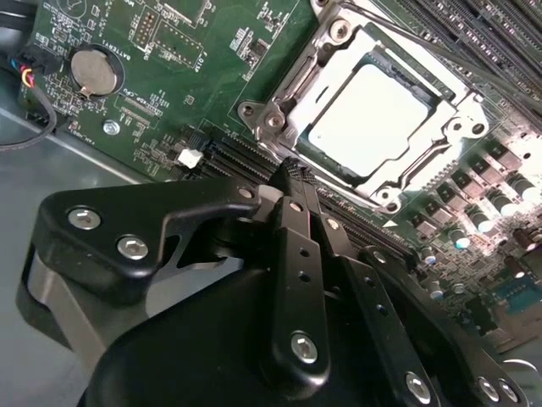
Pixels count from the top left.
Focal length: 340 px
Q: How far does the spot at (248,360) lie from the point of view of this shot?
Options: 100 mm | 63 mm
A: 63 mm
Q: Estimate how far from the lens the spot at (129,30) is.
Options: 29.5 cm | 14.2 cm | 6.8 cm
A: 14.2 cm
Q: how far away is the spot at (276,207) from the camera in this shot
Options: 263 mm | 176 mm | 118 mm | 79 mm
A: 118 mm
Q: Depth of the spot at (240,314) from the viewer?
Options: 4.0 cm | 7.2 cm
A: 7.2 cm
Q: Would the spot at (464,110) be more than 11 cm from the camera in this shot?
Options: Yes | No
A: Yes
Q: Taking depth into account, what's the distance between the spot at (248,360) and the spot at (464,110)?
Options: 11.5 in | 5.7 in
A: 5.7 in
